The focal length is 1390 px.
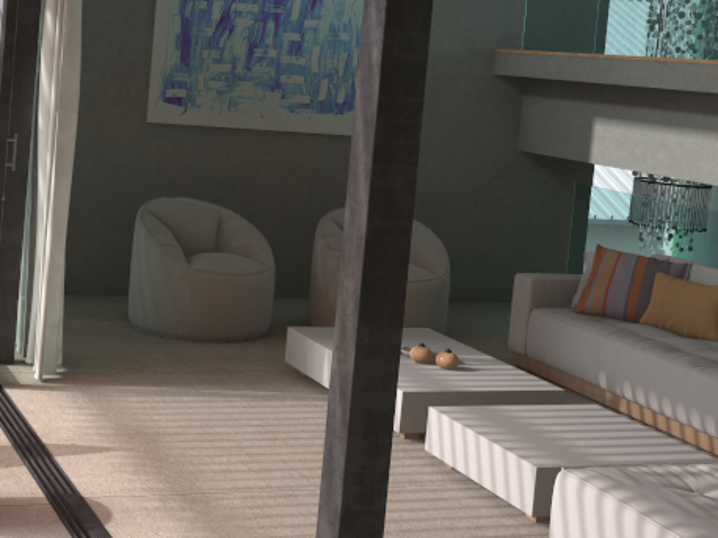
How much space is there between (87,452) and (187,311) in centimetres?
246

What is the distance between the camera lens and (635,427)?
21.0ft

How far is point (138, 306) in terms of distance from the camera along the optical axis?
28.1 feet

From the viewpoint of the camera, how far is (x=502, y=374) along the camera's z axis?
724 cm

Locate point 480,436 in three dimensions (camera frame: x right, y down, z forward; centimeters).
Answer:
(51, 70, 599)

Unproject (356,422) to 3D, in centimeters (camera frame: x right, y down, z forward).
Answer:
(-1, 36, 333)

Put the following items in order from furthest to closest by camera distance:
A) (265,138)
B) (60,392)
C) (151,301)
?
1. (265,138)
2. (151,301)
3. (60,392)

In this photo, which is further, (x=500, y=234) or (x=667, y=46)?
(x=500, y=234)

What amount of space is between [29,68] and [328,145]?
3390 mm

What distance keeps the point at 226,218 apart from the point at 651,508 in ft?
16.0

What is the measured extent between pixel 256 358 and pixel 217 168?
212cm

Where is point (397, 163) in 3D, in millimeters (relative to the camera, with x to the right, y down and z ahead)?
(90, -247, 3259)

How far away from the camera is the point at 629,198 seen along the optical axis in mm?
10438

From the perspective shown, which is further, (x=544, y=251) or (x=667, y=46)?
(x=544, y=251)

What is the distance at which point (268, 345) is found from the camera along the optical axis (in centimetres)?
855

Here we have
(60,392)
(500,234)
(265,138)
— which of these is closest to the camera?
(60,392)

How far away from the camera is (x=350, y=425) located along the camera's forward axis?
333 cm

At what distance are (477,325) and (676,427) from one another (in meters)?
2.80

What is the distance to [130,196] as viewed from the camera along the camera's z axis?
9613mm

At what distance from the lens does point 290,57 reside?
9.90 metres

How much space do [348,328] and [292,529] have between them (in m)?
2.18

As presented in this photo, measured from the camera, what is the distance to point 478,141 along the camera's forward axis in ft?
35.1

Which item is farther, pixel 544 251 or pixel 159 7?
pixel 544 251
